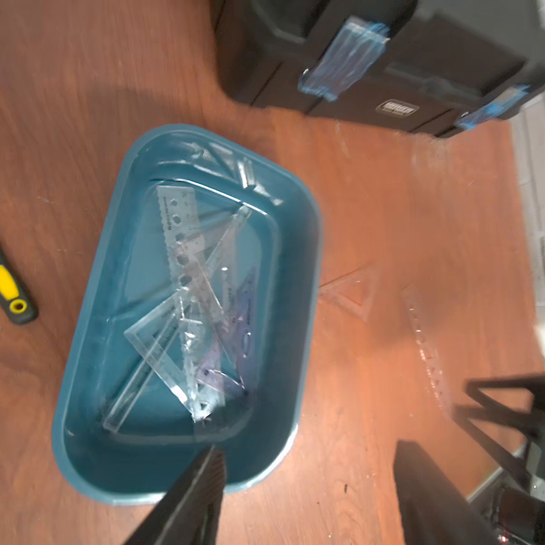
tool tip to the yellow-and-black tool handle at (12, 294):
24 cm.
